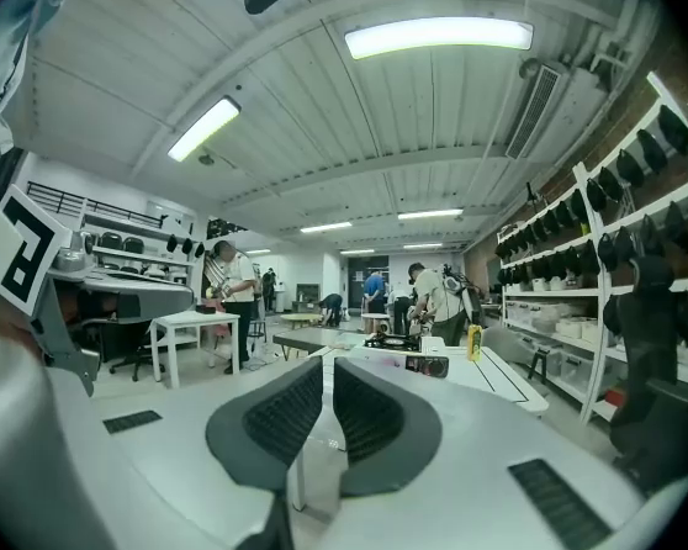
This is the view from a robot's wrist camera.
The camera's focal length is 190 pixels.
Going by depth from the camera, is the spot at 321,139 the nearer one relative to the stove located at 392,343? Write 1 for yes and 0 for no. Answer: 0
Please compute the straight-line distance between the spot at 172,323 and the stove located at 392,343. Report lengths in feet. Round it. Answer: 6 ft
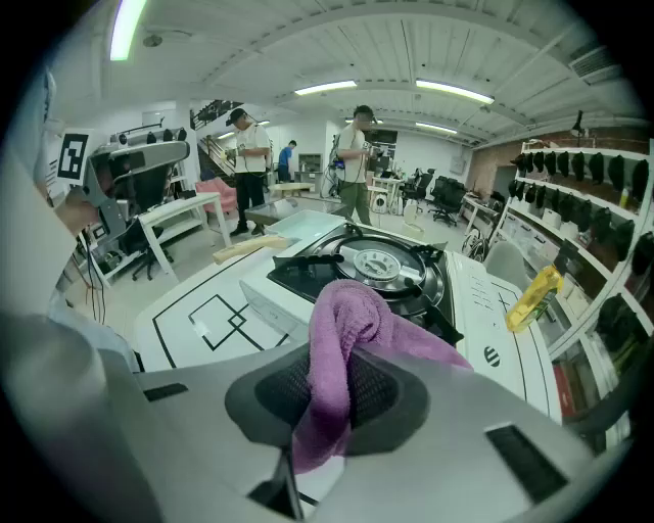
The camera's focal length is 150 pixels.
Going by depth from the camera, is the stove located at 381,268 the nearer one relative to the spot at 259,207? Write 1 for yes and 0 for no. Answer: 1
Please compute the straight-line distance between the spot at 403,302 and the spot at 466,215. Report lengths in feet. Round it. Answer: 20 ft
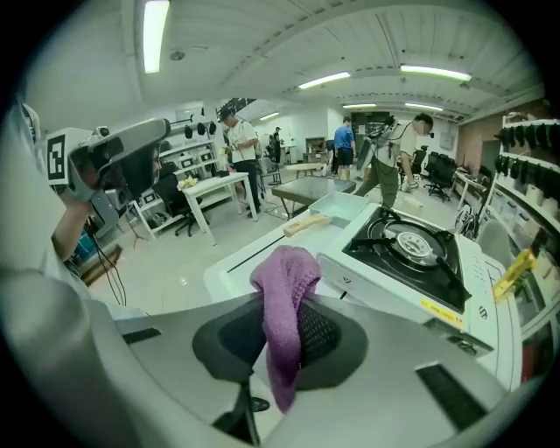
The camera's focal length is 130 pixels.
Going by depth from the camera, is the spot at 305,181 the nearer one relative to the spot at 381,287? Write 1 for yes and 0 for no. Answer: 0
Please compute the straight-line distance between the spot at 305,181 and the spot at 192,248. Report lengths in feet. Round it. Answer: 6 ft
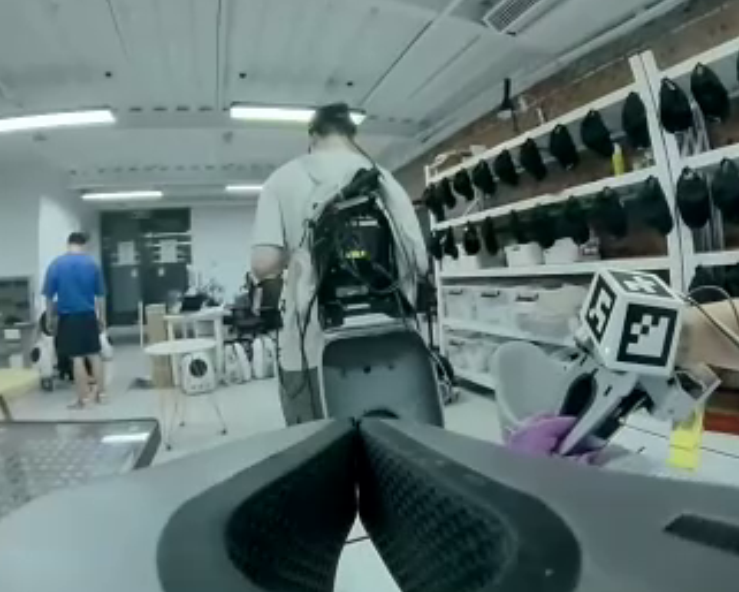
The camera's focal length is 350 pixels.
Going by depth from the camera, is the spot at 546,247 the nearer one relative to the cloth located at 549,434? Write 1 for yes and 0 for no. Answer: 0
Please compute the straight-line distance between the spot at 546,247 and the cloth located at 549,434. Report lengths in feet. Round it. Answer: 7 ft
